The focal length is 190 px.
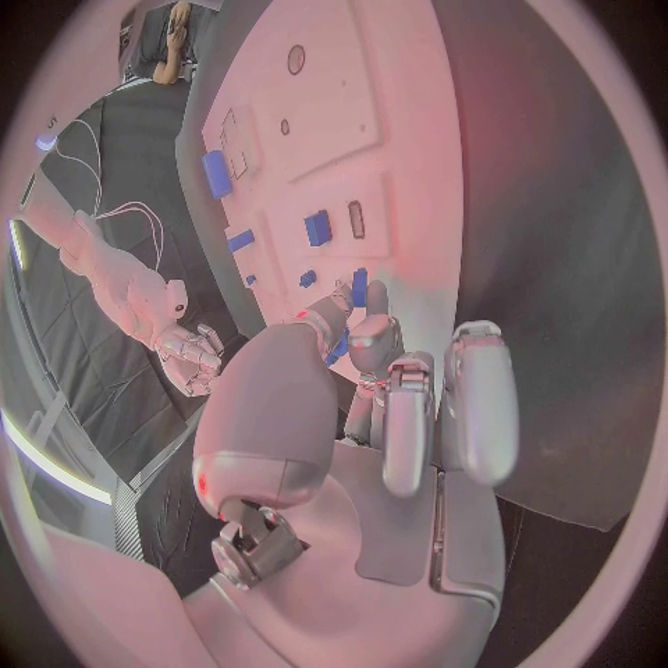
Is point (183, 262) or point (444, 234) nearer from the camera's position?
point (444, 234)

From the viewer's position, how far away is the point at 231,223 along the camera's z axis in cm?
29.8

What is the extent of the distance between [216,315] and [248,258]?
1.074 metres

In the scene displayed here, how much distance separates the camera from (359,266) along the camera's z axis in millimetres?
162

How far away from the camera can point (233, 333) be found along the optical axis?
1.254 metres

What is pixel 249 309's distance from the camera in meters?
0.481

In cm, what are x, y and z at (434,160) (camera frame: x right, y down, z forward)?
(5.7, -8.2, 8.5)

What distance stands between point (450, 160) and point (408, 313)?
9.9cm

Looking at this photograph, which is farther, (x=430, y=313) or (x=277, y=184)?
(x=277, y=184)

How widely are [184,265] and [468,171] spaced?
4.254 ft

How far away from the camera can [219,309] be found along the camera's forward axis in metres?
1.125

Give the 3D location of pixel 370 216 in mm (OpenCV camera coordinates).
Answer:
(24, -70, 127)

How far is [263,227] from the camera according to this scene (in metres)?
0.224

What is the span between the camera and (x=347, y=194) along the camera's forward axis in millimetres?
130

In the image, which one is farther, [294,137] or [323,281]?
[323,281]

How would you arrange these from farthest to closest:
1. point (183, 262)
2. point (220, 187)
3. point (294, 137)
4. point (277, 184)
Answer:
point (183, 262)
point (220, 187)
point (277, 184)
point (294, 137)

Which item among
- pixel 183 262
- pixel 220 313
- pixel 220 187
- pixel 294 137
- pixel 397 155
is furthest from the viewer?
pixel 220 313

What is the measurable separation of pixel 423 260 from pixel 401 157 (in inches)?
2.29

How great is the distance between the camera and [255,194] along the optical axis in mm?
212

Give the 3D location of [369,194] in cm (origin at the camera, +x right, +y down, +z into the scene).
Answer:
(2.2, -8.1, 12.0)

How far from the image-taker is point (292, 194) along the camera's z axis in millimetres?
170

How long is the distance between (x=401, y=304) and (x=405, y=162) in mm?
89

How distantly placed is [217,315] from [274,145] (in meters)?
1.242
